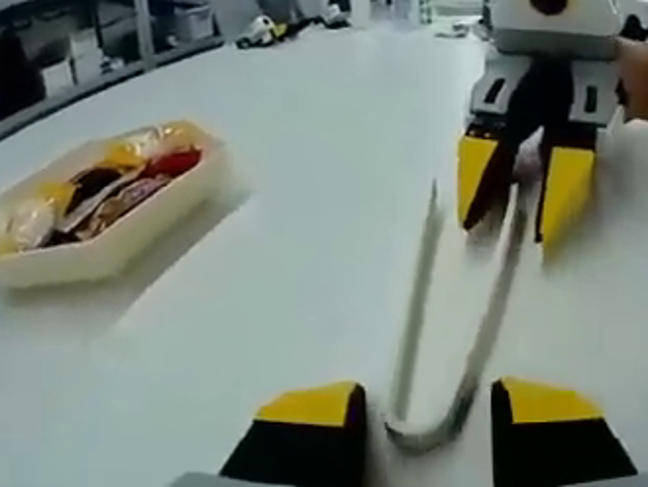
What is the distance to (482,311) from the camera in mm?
146

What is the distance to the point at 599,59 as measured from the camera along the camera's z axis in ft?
0.605

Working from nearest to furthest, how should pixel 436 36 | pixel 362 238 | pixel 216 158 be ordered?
pixel 362 238 → pixel 216 158 → pixel 436 36

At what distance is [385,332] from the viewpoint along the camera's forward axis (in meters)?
0.150

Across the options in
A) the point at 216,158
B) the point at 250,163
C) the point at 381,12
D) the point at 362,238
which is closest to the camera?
the point at 362,238

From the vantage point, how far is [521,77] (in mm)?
200

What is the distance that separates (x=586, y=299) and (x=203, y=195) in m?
0.214

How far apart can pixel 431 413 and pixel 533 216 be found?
0.127 metres

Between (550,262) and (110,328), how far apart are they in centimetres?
20.3

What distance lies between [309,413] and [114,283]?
0.156 meters

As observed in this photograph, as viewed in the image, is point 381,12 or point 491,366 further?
point 381,12

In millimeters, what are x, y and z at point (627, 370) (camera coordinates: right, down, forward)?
(98, 47, 108)

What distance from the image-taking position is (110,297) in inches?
7.64

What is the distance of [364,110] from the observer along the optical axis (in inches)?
15.31

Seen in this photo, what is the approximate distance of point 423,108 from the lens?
0.374 metres

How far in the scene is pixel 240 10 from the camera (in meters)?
2.236

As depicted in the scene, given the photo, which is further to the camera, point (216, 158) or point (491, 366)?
point (216, 158)

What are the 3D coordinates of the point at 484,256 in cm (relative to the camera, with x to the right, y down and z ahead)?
(7.1, 0.6, 17.6)

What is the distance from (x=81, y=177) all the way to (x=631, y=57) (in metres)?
0.394

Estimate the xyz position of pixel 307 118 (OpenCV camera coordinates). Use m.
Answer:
(-0.019, -0.120, 0.394)

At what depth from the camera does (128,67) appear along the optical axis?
6.644 feet

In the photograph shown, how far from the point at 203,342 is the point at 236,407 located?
1.46 inches
